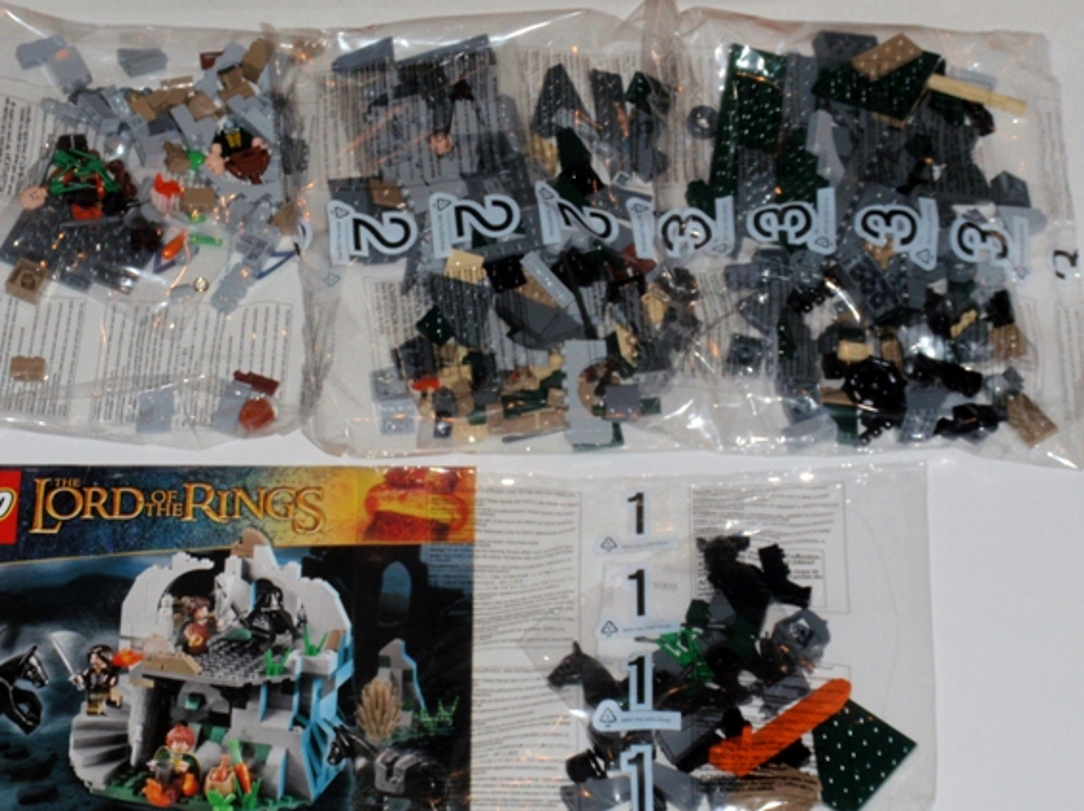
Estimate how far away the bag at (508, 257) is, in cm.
169.0
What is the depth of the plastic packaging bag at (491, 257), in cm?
169.0
